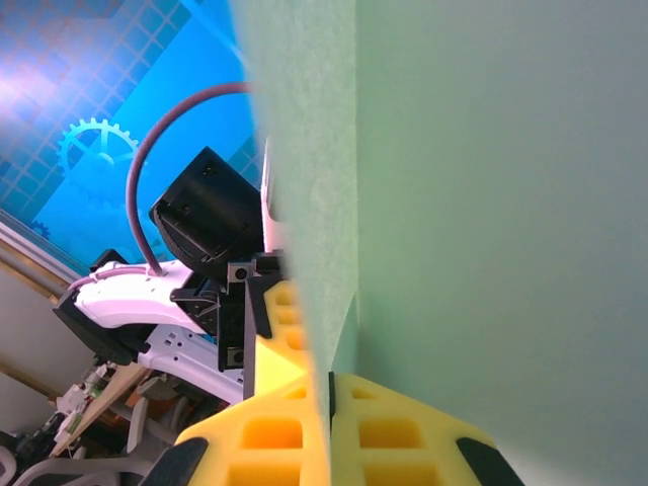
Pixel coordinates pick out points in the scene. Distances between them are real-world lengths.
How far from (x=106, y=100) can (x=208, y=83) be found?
0.17 m

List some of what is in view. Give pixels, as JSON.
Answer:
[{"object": "paper", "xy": [486, 203]}]

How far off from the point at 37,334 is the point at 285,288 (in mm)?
2566

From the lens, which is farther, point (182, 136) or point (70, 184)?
point (70, 184)

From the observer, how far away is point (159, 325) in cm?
49.5

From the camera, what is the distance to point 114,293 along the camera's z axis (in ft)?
1.33

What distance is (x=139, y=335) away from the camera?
1.573ft

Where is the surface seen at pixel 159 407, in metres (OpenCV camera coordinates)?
(-0.913, 0.883, 2.164)

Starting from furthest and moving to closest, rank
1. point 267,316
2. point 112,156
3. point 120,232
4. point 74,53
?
point 120,232, point 112,156, point 74,53, point 267,316

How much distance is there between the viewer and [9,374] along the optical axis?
2.18 metres

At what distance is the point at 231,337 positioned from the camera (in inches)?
8.03

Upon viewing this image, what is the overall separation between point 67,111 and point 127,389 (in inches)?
73.60

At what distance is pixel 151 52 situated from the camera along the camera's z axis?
0.61 metres

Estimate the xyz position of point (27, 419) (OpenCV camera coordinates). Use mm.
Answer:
(-1637, 950, 2158)

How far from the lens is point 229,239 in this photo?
257 millimetres

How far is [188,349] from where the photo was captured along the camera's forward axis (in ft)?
1.61

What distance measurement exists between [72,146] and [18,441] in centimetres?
213.5
